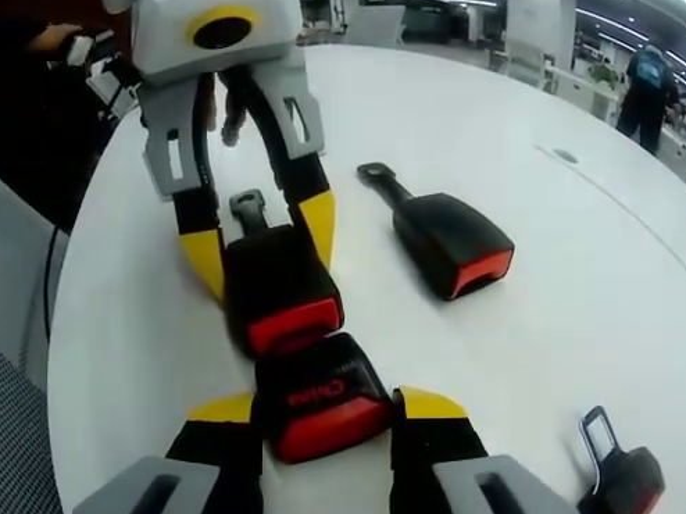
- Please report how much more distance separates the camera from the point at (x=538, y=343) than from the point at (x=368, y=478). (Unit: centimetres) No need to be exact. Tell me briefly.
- 4 centimetres farther.
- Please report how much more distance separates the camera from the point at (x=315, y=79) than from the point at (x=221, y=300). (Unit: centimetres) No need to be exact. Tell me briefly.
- 41 centimetres farther.
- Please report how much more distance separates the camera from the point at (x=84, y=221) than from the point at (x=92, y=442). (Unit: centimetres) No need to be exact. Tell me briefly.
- 15 centimetres farther.
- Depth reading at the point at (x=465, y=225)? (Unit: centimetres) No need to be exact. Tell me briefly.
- Somewhere near 16 centimetres.
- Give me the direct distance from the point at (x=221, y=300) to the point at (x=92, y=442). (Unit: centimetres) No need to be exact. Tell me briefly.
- Roughly 12 centimetres.
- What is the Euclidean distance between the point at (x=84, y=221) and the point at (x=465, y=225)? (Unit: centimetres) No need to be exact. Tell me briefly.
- About 39 centimetres apart.
